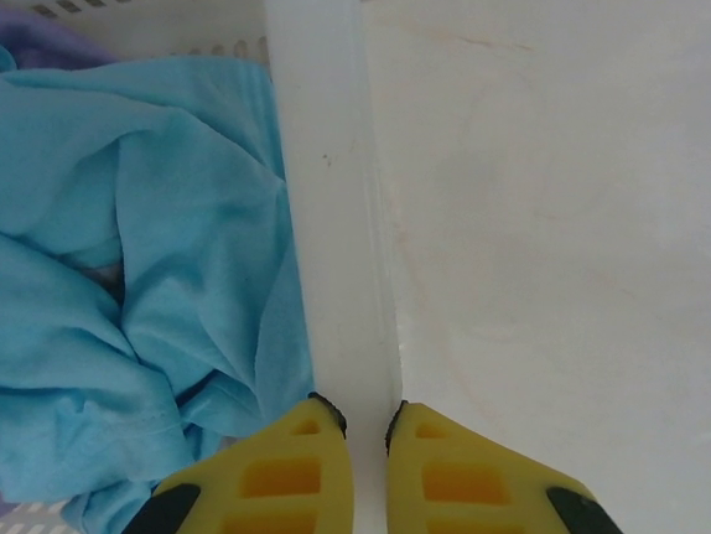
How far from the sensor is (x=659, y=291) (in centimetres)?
17.2

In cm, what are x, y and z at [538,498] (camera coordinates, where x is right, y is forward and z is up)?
(2.3, 6.1, -2.9)

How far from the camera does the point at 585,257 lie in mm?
175

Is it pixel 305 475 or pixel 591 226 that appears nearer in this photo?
pixel 305 475

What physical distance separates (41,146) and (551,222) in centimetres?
18.0

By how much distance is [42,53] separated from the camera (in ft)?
0.58

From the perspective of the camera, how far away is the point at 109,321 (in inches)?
6.90

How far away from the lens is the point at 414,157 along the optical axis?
18.2 centimetres

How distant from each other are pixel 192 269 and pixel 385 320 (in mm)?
105

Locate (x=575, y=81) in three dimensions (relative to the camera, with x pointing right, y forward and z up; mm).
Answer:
(77, 166, 65)

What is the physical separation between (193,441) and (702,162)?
0.681 feet

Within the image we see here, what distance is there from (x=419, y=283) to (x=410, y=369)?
36 mm

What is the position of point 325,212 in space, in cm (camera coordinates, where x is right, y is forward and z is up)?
(-0.5, 8.7, 1.0)

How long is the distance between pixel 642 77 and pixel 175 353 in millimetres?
191

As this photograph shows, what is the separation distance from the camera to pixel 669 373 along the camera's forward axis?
0.18 meters

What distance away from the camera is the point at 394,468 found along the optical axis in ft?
0.24

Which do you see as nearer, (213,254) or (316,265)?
(316,265)

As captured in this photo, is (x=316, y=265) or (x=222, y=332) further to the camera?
(x=222, y=332)

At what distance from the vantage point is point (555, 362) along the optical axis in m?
0.18

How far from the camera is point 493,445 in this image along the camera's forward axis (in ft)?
0.25

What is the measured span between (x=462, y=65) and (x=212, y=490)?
0.524 feet

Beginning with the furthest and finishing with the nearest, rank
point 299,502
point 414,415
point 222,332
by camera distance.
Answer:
point 222,332 > point 414,415 > point 299,502

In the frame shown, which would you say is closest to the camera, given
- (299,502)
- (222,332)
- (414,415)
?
(299,502)
